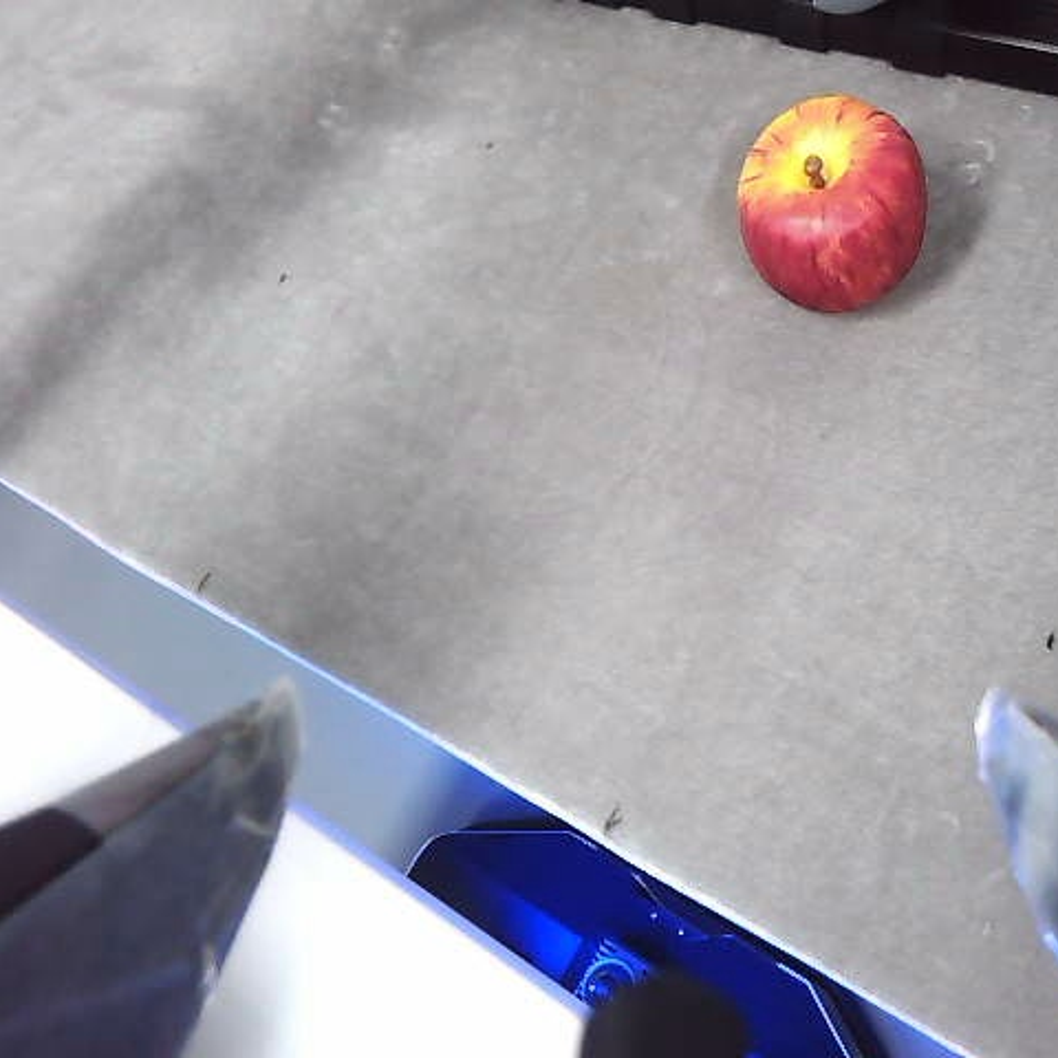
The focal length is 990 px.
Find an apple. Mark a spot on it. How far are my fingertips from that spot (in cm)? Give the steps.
Where the fingertips would meet: pixel (647, 717), depth ≈ 13.4 cm
Apple: pixel (834, 201), depth ≈ 34.8 cm
Ahead = object depth − fingertip depth = 34.8 − 13.4 = 21.4 cm
Right of the fingertips ≈ 6.5 cm
Down from the fingertips ≈ -13.9 cm
Straight-line distance = √(ahead² + right² + down²) = √(21.4² + 6.5² + (-13.9)²) = 26.3 cm
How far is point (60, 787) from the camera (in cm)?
42.3
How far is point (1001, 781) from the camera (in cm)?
12.8
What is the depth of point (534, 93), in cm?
49.3
